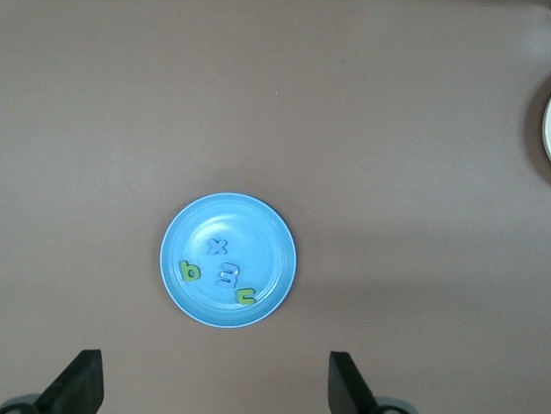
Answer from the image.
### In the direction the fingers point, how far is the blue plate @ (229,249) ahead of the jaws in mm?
420mm

